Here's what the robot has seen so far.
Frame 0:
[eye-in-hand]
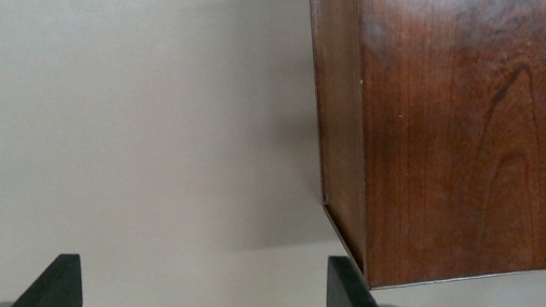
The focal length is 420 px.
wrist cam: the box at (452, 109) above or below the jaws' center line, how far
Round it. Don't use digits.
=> Up five centimetres.
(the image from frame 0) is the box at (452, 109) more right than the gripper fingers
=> Yes.
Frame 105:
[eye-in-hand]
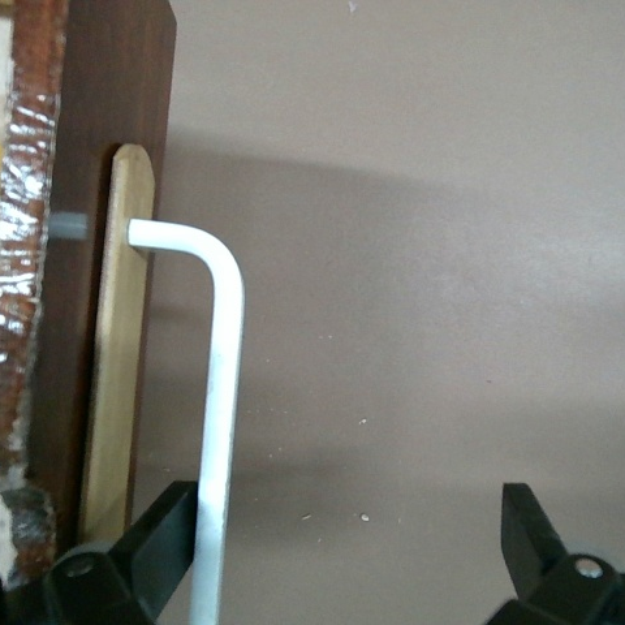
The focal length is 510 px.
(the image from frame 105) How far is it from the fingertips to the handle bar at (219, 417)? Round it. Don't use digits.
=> Six centimetres.
